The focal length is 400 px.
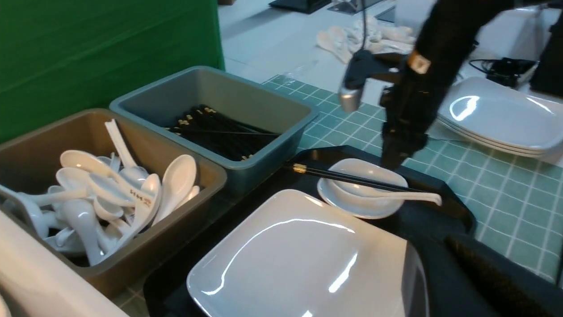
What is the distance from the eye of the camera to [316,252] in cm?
54.3

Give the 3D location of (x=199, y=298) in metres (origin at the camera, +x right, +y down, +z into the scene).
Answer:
(-0.094, 0.161, 0.462)

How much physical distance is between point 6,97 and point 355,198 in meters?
0.519

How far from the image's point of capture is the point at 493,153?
2.498 feet

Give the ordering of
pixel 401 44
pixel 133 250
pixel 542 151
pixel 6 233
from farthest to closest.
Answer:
pixel 401 44
pixel 542 151
pixel 133 250
pixel 6 233

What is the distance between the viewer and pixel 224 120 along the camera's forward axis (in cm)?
80.2

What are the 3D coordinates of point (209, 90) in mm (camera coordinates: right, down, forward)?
(-147, -140, 827)

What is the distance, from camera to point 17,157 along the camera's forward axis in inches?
23.08

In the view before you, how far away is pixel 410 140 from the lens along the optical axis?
48.7 centimetres

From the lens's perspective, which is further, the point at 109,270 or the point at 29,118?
the point at 29,118

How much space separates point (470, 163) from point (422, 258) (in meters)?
0.703

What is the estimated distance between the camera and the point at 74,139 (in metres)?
0.652

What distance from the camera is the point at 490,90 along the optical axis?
91.8cm

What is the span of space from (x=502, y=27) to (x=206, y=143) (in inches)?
35.43

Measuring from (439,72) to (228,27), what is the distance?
3.287 ft

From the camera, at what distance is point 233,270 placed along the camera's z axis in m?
0.509

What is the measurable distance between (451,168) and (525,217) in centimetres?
14.2

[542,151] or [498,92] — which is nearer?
[542,151]

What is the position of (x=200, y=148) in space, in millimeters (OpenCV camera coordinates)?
(-118, -14, 592)

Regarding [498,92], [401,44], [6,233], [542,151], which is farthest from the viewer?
[401,44]

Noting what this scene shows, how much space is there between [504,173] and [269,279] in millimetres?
474

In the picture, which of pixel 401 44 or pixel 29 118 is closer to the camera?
pixel 29 118

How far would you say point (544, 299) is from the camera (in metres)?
0.082
